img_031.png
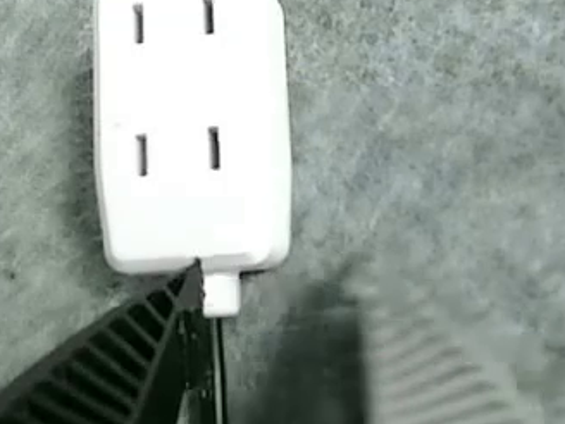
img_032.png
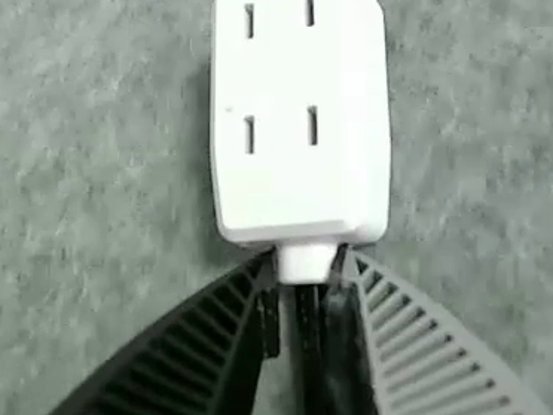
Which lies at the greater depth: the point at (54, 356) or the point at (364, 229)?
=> the point at (54, 356)
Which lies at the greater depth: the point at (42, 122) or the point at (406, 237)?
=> the point at (42, 122)
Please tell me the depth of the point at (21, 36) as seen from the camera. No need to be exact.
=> 16 cm
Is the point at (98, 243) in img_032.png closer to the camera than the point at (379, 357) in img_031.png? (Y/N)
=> N
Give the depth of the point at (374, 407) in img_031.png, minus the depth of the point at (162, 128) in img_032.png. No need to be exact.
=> -4 cm
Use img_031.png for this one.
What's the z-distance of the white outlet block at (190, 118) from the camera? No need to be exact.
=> 12 cm
